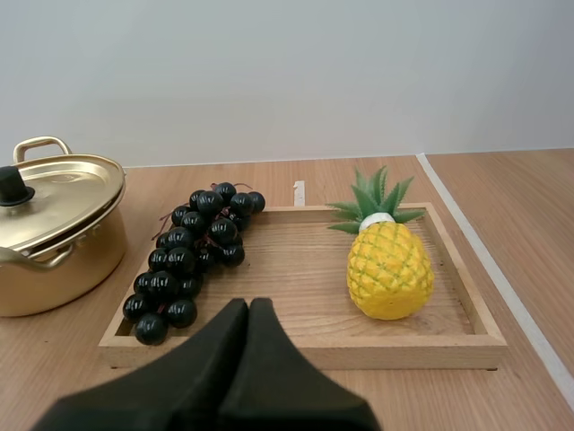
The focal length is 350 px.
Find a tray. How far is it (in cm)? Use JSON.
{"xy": [293, 265], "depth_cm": 30.1}
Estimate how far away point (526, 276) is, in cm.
28.5
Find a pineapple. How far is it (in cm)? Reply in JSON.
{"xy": [389, 273], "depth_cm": 21.6}
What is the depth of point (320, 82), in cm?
41.9
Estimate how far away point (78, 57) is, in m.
0.407
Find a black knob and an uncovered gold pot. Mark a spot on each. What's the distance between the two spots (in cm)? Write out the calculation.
Black knob: at (14, 192), depth ≈ 27.8 cm
Uncovered gold pot: at (63, 233), depth ≈ 25.1 cm
Offset in the image plane ≈ 6.6 cm
Depth offset = 27.8 − 25.1 = 2.7 cm
Total distance = √(offset in the image plane² + depth offset²) = √(6.6² + 2.7²) = 7.1 cm
